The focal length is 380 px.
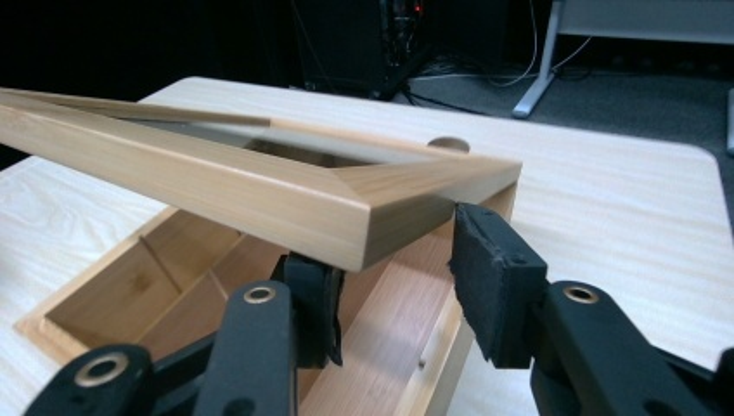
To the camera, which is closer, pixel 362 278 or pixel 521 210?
pixel 362 278

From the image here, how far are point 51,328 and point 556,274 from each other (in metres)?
0.336

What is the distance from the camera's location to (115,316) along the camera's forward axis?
25.5cm

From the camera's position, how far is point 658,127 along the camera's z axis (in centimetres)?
152.9

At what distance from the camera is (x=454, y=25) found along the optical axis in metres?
2.106

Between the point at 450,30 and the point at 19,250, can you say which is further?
the point at 450,30

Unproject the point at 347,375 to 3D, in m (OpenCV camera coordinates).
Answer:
(-0.013, 0.109, 0.245)

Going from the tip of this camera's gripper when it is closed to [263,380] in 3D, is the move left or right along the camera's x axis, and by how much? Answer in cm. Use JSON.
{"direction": "left", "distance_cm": 2.2}

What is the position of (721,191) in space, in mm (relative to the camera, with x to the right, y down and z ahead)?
(322, -15, 339)

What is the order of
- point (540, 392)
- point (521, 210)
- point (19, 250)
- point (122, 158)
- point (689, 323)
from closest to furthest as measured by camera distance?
point (540, 392) → point (122, 158) → point (689, 323) → point (521, 210) → point (19, 250)

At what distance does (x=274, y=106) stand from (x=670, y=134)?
1.635 m

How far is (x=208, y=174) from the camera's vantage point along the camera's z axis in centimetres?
9.1

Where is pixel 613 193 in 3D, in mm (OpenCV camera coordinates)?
(233, -13, 352)

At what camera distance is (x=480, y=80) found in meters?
2.031

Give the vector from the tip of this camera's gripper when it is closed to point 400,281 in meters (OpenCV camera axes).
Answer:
(0.018, 0.052, 0.186)

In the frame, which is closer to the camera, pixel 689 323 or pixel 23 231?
pixel 689 323

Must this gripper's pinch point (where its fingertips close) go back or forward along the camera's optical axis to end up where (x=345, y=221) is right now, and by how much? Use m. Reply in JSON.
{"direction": "back", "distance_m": 0.037}

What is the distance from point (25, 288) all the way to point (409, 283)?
35.4cm

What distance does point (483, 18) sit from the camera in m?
1.949

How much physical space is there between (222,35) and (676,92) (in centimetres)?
213.1

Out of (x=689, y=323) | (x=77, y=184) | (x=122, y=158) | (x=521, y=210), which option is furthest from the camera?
(x=77, y=184)

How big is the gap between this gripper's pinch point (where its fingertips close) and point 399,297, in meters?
0.187

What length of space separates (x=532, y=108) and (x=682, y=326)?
5.373 ft

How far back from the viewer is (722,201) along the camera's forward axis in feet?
1.080

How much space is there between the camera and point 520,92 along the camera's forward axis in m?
1.879

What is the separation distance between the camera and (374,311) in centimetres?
28.0

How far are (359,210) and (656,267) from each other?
0.311 meters
